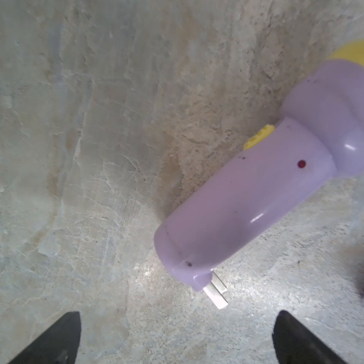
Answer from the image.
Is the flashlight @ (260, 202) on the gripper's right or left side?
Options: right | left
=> right
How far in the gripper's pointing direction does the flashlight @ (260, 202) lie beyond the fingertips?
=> 2.4 centimeters
